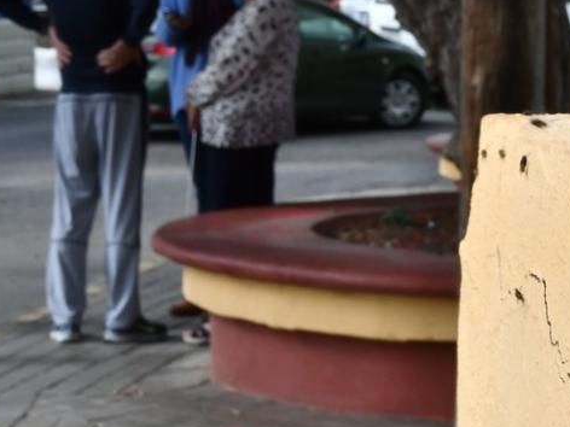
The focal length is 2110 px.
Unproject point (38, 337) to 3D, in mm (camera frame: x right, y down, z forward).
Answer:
(-1070, 536, 9164)

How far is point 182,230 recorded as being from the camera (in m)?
8.17

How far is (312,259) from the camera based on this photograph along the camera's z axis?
7248 mm

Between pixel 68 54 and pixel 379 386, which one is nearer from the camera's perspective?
pixel 379 386

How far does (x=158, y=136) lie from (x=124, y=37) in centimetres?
1168

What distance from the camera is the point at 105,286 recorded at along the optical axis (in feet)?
36.2

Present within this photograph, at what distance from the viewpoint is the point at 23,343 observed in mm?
9001

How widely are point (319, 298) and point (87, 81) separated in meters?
2.03

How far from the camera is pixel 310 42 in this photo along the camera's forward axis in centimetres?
2099

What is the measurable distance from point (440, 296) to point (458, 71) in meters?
1.33

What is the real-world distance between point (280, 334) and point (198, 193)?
186cm

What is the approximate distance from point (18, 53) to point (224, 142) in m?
18.0

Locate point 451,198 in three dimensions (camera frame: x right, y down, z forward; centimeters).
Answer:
(75, -7, 948)

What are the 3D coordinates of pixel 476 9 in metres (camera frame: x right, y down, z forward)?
(0.55, -0.59, 6.11)

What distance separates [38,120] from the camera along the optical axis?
2227 cm

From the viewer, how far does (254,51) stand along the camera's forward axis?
857 cm

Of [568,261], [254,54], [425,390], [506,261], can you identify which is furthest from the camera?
[254,54]

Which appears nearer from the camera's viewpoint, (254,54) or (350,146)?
(254,54)

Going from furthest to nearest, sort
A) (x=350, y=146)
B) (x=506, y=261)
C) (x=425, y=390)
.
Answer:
(x=350, y=146), (x=425, y=390), (x=506, y=261)

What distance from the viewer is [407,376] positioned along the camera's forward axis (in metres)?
7.12

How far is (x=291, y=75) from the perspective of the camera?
28.7ft

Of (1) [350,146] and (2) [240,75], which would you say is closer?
(2) [240,75]

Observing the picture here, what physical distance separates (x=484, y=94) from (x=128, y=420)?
190 centimetres
